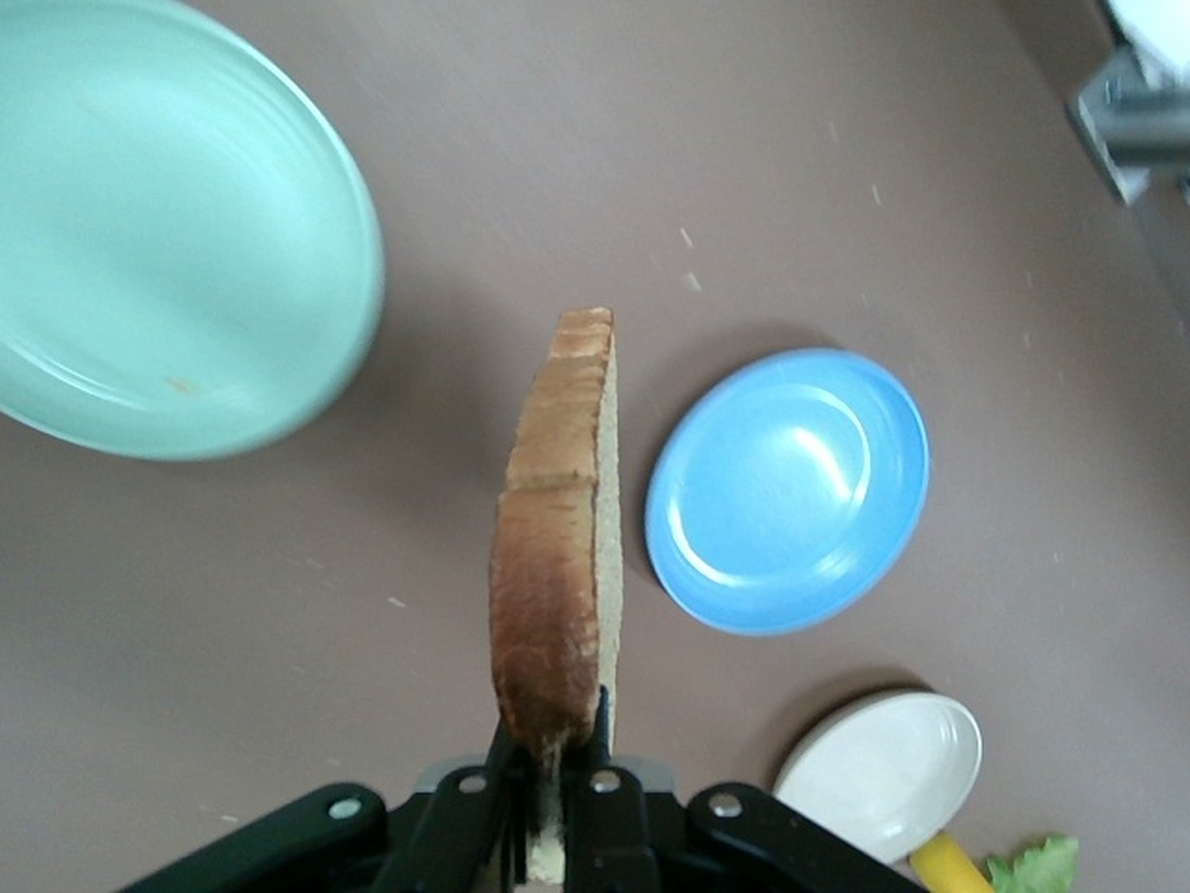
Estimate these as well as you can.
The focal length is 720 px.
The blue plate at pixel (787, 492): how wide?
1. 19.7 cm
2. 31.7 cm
1. 19.7 cm
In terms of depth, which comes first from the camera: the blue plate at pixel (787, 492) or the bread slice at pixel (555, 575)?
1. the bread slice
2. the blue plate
1. the bread slice
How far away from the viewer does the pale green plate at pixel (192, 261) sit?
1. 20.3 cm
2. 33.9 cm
2. 33.9 cm
